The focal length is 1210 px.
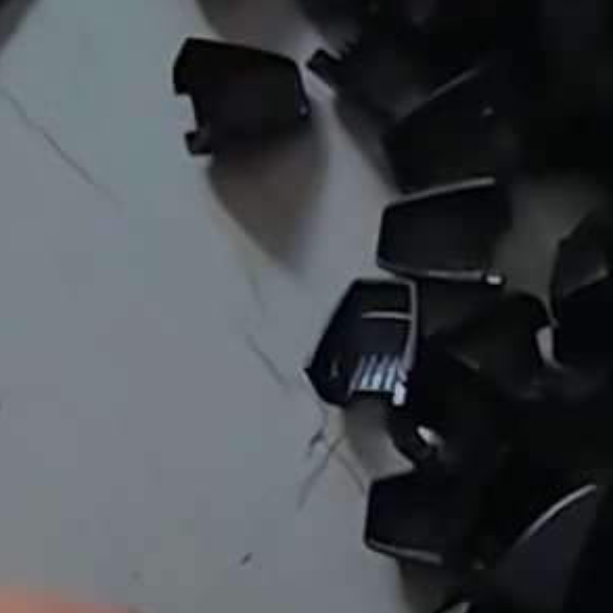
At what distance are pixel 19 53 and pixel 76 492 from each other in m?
0.085

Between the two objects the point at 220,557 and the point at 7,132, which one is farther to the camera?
the point at 7,132

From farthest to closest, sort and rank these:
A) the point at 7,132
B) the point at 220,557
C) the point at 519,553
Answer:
the point at 7,132 → the point at 220,557 → the point at 519,553

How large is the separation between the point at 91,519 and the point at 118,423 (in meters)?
0.017

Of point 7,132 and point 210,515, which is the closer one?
point 210,515

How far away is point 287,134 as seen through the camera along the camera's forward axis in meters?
0.225

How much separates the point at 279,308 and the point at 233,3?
6.1cm

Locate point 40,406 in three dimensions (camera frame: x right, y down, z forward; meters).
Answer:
(-0.047, 0.018, 0.218)

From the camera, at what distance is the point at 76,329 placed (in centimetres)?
22.1

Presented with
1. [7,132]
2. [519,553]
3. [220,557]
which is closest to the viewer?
[519,553]

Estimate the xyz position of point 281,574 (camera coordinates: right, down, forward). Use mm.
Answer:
(-4, 46, 209)

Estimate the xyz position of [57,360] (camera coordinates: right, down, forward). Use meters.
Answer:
(-0.044, 0.010, 0.220)

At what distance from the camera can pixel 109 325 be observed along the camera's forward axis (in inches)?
8.67

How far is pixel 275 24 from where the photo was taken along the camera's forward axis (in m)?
0.234

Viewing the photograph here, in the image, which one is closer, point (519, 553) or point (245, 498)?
point (519, 553)

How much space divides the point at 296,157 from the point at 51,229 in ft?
0.154

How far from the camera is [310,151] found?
0.225 metres

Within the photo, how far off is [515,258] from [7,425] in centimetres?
9.6

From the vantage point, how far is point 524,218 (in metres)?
0.220

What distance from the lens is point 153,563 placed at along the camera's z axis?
0.210 m

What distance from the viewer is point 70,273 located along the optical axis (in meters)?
0.224

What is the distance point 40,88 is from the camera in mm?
233

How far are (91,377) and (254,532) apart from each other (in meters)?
0.040
